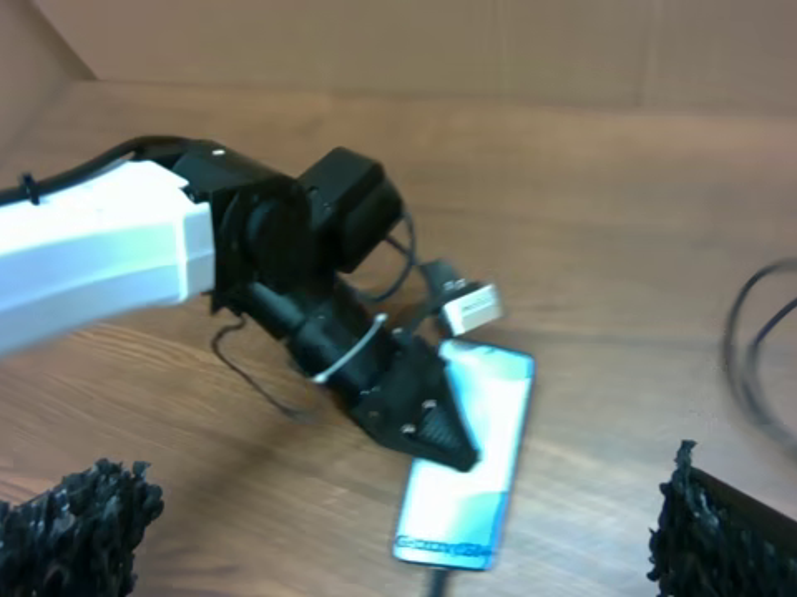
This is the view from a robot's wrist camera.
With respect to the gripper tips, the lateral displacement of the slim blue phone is 0.032 m right.
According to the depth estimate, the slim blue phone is 0.382 m from the camera.
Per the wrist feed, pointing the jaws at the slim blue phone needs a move down.
